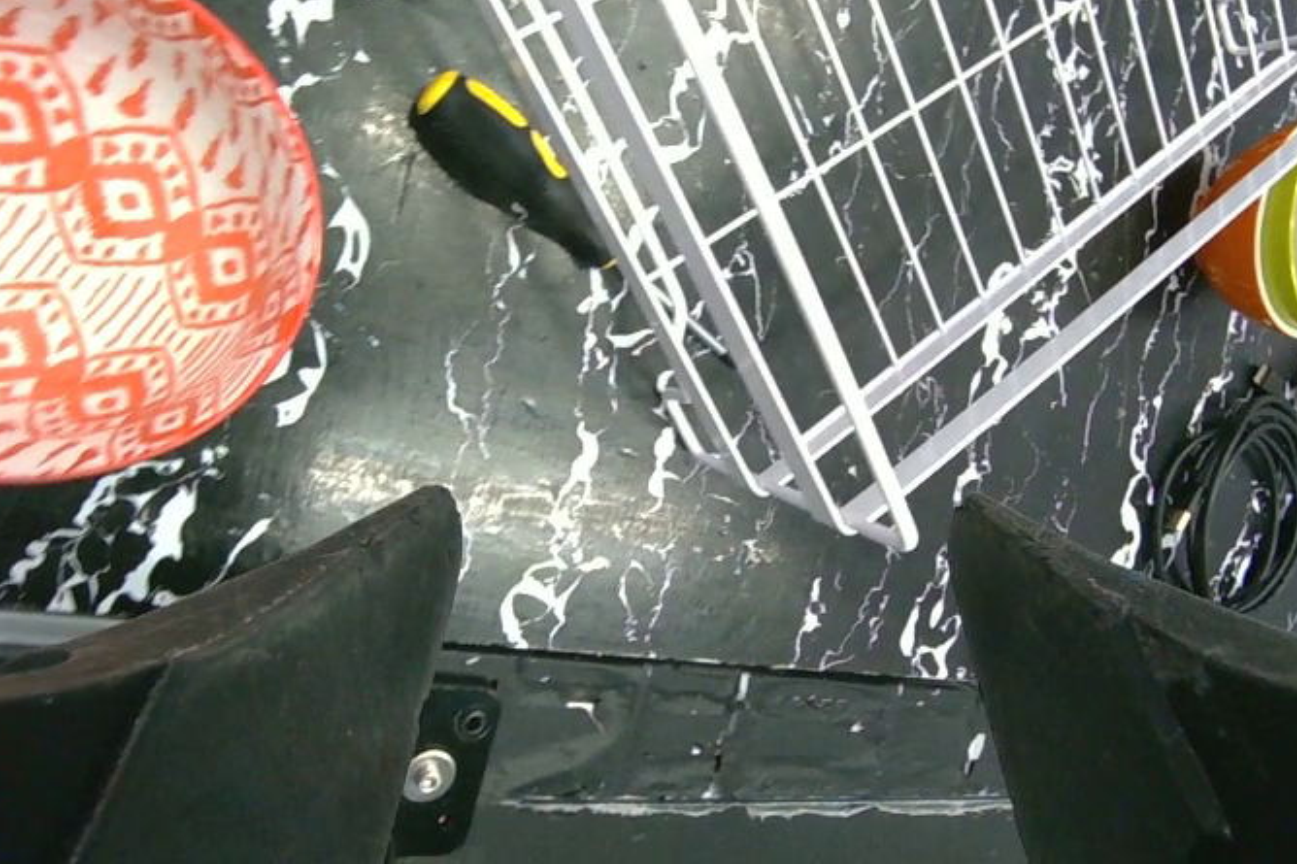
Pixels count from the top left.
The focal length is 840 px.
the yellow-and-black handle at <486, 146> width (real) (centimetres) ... 2.9
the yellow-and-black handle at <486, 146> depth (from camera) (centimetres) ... 27.2
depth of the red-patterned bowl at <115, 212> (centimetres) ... 22.1
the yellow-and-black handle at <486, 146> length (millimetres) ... 88
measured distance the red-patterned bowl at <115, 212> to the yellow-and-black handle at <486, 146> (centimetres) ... 10.5
